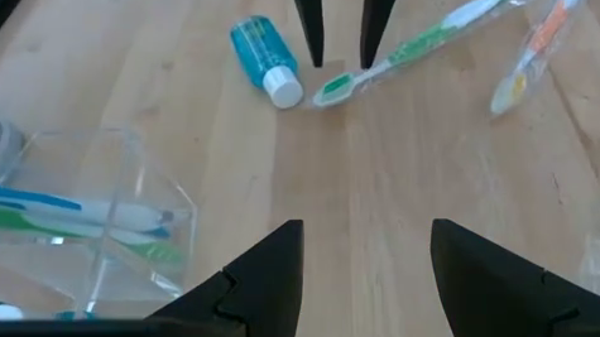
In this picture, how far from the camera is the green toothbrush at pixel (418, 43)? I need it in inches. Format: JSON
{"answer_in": 11.5}
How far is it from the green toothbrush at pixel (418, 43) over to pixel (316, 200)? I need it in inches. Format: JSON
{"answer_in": 5.6}
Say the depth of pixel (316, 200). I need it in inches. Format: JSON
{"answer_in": 9.5}
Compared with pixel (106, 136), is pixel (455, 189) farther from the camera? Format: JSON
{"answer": false}
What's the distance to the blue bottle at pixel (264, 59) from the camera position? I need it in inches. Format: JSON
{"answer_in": 11.6}
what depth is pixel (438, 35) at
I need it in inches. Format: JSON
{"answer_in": 11.5}
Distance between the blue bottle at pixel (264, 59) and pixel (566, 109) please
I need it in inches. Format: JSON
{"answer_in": 7.9}
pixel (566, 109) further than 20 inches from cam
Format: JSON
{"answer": false}
